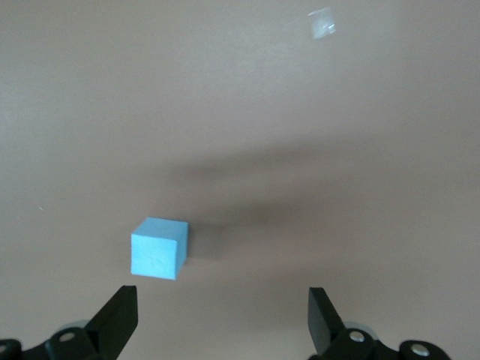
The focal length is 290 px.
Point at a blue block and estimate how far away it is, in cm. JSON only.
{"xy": [158, 248], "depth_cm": 38.5}
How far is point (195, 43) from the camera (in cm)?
36.6
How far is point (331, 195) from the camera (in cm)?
41.0
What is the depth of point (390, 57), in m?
0.356
